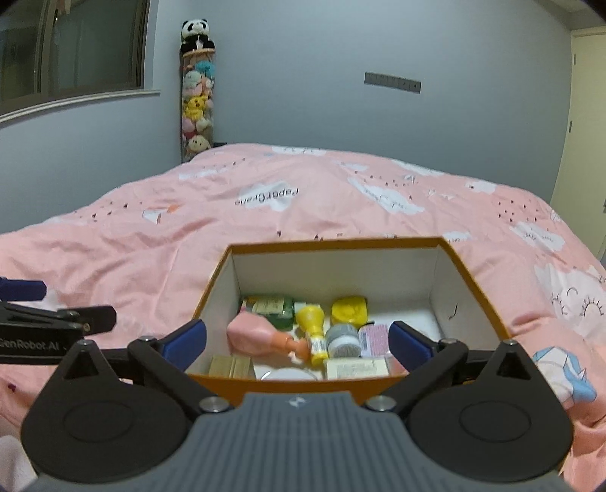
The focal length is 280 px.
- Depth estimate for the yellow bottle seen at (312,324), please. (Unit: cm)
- 35.7 centimetres
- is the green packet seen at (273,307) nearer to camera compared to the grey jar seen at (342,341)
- No
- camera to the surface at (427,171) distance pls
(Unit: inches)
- 47.2 inches
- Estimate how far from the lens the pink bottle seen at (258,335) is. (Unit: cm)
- 32.9 centimetres
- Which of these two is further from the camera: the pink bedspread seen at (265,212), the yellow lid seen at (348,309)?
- The pink bedspread
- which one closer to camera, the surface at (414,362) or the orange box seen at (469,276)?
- The surface at (414,362)
